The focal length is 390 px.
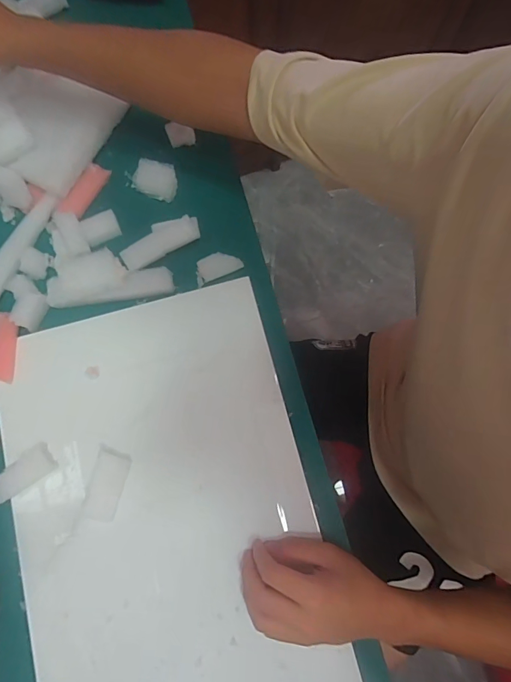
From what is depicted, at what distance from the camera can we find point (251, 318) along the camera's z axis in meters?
0.446

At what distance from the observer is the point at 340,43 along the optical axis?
3.284ft

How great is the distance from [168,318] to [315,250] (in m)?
0.896

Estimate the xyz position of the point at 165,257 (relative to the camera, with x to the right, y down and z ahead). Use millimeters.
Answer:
(-102, -95, 449)

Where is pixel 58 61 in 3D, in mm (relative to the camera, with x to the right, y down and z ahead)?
(-187, -266, 375)

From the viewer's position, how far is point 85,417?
415 millimetres

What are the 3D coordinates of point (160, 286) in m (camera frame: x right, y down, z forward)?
(-0.106, -0.061, 0.440)

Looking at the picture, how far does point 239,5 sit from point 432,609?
1.101 metres

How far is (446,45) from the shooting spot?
103.1cm

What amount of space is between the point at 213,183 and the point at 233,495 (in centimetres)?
35.5

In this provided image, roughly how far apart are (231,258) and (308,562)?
1.052ft

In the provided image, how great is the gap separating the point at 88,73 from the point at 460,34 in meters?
1.068

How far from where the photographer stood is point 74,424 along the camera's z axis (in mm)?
414

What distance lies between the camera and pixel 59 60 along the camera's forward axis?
1.225 feet

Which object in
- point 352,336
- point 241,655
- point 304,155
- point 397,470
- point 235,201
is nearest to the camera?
point 304,155

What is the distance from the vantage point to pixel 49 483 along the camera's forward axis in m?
0.405

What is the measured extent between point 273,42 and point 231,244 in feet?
2.642

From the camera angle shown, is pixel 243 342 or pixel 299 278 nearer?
pixel 243 342

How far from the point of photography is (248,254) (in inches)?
17.84

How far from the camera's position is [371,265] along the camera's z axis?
1222 mm

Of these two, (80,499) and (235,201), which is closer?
(80,499)

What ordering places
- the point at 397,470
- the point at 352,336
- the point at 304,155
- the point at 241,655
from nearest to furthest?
the point at 304,155 → the point at 241,655 → the point at 397,470 → the point at 352,336

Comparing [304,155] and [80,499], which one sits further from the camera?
[80,499]
